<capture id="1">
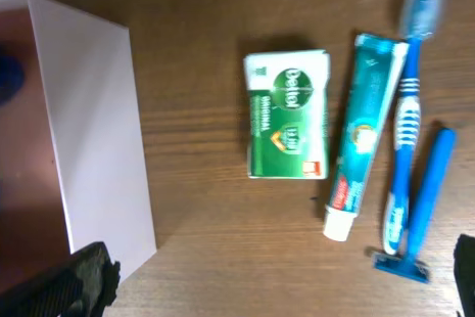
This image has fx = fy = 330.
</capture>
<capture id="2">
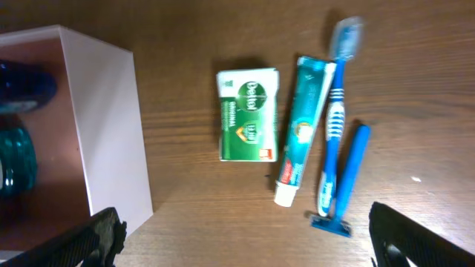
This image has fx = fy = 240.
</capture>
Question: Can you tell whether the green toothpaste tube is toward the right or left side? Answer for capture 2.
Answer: right

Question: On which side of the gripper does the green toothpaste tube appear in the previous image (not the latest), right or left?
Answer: right

